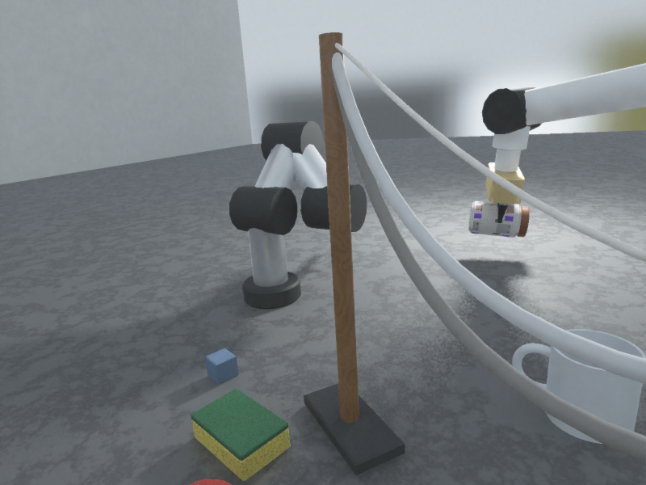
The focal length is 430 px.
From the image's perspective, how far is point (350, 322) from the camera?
1.384ft

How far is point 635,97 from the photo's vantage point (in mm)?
647

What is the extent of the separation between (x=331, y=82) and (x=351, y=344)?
24.6 cm

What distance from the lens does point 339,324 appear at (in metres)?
0.42

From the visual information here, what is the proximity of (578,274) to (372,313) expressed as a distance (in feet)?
1.40

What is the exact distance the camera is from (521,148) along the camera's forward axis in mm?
831

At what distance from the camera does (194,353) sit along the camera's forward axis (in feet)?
2.09

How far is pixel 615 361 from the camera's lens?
183mm

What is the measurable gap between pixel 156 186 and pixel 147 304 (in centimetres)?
169.7

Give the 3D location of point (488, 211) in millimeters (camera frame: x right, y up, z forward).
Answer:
(341, 64, 892)

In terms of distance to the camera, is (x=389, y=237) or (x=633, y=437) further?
(x=389, y=237)

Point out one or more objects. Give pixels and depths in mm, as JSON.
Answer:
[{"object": "sponge", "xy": [241, 432], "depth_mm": 427}, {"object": "jar", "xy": [490, 224], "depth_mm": 891}, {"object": "block", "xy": [221, 365], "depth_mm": 555}]

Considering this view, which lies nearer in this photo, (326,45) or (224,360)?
(326,45)

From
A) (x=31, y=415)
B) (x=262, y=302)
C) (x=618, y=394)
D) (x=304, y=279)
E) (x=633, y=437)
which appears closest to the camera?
(x=633, y=437)

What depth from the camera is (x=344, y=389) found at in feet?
1.46

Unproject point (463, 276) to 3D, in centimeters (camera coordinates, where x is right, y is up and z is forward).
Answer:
(8.4, -2.1, 25.9)

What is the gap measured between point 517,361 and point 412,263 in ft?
0.86

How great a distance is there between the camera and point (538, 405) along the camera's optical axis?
224 mm
